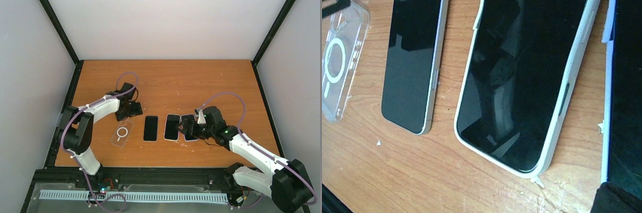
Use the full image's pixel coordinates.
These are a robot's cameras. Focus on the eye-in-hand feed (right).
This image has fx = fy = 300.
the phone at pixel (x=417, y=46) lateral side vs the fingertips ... left
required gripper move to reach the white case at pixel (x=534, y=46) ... right by 49 millimetres, then up by 15 millimetres, then forward by 98 millimetres
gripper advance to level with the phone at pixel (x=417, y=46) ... 176 millimetres
